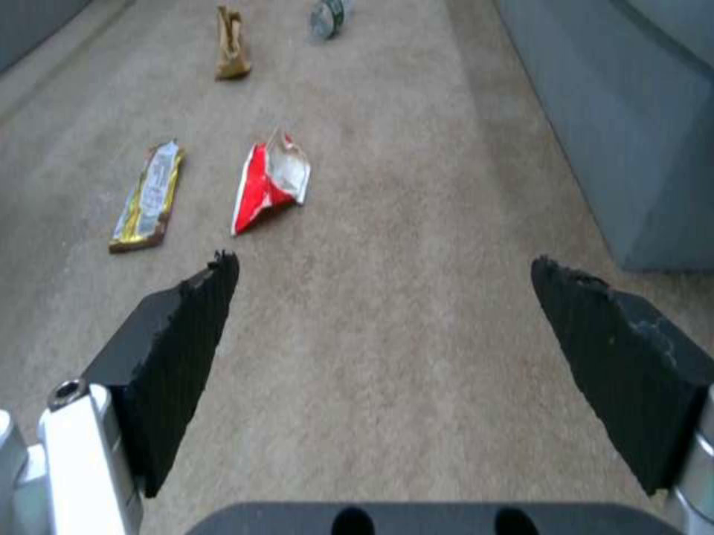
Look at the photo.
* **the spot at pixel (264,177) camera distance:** 52 centimetres
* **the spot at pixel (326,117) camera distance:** 67 centimetres
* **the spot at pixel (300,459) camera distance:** 34 centimetres
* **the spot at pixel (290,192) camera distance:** 53 centimetres
